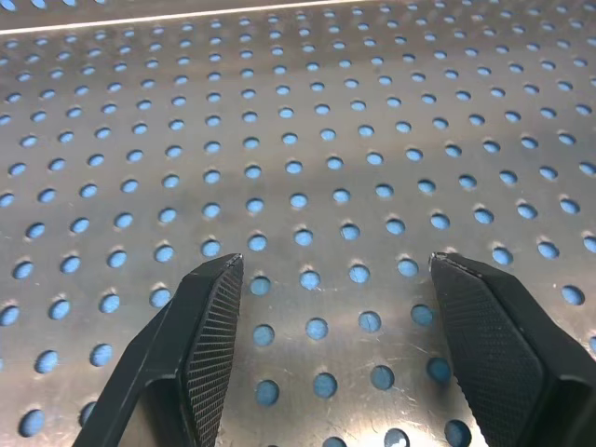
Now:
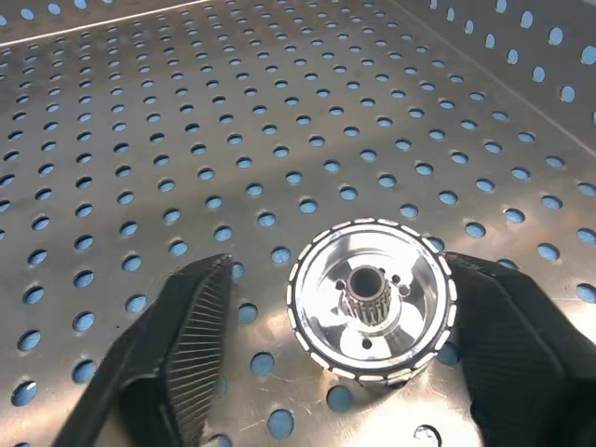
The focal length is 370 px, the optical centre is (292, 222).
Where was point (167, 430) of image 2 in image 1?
on the gripper
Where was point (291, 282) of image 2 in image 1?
moved
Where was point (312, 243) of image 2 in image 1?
moved
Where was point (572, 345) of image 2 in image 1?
on the gripper
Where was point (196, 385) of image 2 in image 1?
on the gripper
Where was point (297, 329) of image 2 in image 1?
moved
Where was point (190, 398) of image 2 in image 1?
on the gripper
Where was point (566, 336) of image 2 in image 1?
on the gripper
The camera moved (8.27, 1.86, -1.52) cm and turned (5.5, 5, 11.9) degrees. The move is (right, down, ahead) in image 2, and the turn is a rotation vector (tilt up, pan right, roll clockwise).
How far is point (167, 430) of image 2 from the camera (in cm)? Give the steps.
In image 1: it moves with the camera, so can't triangulate
Depth by eye ≈ 6.0 cm
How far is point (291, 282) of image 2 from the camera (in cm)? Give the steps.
In image 1: it moved, so can't triangulate
Depth by eye ≈ 9.0 cm
